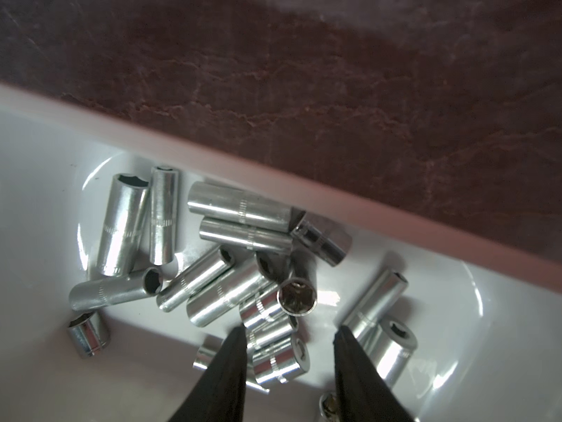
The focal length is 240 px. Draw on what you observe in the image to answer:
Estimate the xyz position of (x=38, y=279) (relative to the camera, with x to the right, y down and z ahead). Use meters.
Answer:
(-0.133, 0.035, 0.133)

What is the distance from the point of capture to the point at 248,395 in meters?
0.151

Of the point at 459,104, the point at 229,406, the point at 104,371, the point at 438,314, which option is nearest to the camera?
the point at 229,406

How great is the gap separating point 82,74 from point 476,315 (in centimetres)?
23.3

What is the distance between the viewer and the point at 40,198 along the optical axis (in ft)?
0.402

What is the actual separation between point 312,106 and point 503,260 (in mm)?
88

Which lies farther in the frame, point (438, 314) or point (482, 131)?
point (438, 314)

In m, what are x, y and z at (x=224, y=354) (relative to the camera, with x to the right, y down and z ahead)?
(-0.019, 0.044, 0.079)

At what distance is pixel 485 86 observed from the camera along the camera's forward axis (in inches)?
3.91

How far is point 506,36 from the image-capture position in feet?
0.310

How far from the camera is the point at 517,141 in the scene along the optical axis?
0.337 ft

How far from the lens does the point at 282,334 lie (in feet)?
0.417

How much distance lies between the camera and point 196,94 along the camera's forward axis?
0.115 metres

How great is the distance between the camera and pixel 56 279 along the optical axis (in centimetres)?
14.0

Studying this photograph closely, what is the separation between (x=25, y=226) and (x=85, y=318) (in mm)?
58

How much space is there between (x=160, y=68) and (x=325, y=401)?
0.618 feet

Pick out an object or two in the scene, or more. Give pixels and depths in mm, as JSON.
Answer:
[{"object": "short socket", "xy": [281, 359], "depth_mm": 128}]

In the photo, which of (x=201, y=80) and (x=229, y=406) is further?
(x=201, y=80)
